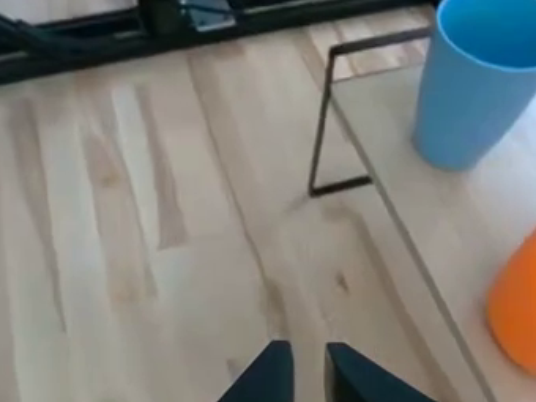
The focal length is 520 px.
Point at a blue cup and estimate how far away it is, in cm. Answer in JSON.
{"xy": [500, 43], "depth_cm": 33.5}
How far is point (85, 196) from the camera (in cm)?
54.1
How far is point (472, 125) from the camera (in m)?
0.329
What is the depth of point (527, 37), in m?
0.322
